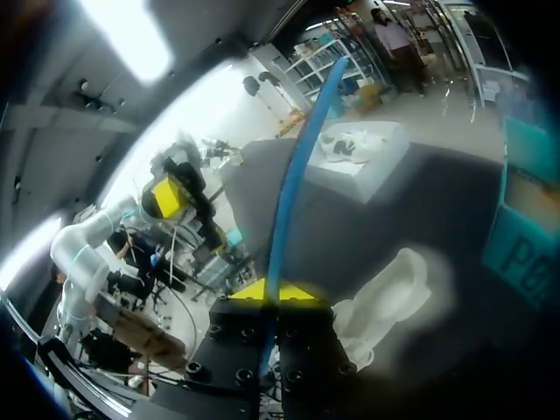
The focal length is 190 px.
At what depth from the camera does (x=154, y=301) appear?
285.3 centimetres

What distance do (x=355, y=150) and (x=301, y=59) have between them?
411.8 cm

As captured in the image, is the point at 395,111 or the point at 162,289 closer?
the point at 395,111

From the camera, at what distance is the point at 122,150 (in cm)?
318.1

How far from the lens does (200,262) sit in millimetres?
1897

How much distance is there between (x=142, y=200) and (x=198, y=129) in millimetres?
4394

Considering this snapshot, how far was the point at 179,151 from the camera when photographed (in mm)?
291

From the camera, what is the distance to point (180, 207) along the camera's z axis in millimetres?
168

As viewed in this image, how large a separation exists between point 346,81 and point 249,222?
12.271ft

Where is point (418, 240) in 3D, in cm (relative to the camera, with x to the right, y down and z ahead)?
(30.4, 5.9, 29.8)

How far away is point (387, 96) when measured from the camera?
228.8cm

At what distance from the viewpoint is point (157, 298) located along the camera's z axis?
2907mm

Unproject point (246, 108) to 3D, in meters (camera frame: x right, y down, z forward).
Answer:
(-0.699, -2.594, 4.054)

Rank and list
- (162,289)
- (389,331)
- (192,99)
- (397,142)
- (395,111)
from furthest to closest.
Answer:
1. (192,99)
2. (162,289)
3. (395,111)
4. (397,142)
5. (389,331)

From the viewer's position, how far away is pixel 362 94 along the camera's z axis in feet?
7.790

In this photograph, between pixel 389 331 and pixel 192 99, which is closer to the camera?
pixel 389 331

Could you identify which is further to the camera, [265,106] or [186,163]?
[265,106]

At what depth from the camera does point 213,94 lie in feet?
12.065

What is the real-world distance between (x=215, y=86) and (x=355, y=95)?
326.4cm

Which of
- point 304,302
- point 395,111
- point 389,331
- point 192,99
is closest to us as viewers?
point 304,302

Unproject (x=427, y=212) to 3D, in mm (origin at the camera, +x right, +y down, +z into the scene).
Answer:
(352, 0, 317)

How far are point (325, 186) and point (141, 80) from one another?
16.289ft

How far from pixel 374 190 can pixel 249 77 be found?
4676mm
